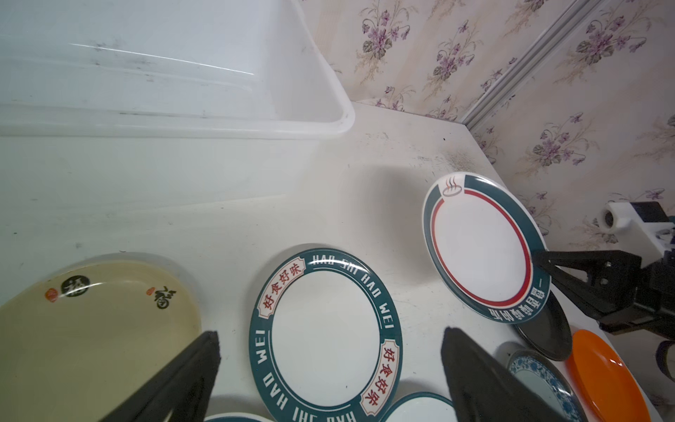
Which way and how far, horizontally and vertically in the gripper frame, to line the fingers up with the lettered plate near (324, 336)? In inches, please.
left 0.4 inches, down 6.1 inches
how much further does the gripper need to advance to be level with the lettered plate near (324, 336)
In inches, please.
4.6 inches
